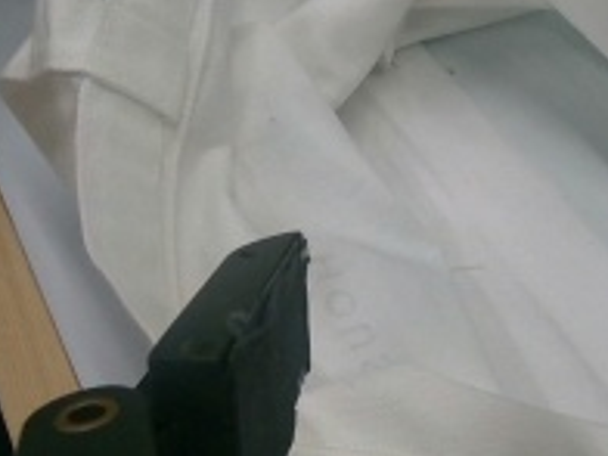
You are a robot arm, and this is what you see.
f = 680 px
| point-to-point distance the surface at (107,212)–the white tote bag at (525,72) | 195mm. |
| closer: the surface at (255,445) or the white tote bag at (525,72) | The surface at (255,445). |
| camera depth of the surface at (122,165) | 187mm. |
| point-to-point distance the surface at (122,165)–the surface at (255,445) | 123mm. |
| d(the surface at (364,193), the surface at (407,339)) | 58mm. |
